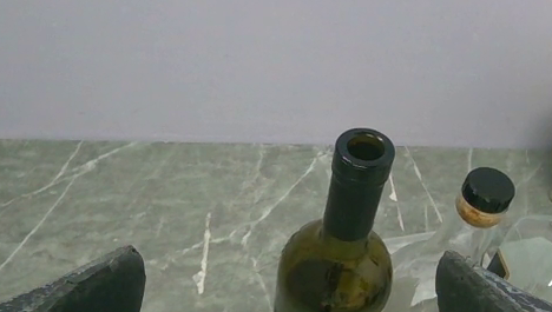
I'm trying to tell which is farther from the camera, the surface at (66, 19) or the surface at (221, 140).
the surface at (221, 140)
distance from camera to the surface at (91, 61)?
0.601 meters
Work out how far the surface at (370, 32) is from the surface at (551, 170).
0.317 meters
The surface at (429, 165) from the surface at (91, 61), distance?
0.430 meters
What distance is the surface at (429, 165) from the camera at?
0.656 meters
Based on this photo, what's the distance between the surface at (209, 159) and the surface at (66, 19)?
0.219 meters
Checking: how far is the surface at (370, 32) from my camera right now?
0.577 meters
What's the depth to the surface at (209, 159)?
0.646 meters
